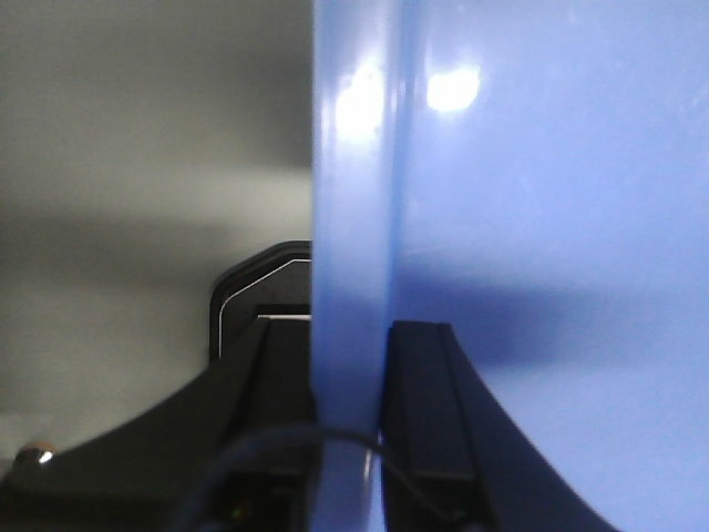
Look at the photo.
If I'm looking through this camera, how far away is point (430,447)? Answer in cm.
7.4 centimeters
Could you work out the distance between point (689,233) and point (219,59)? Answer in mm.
916 millimeters
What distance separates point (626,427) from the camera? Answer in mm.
153 millimeters
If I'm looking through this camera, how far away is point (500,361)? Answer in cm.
14.3 centimeters
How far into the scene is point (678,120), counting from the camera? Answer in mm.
134 millimeters
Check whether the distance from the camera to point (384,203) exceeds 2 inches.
yes
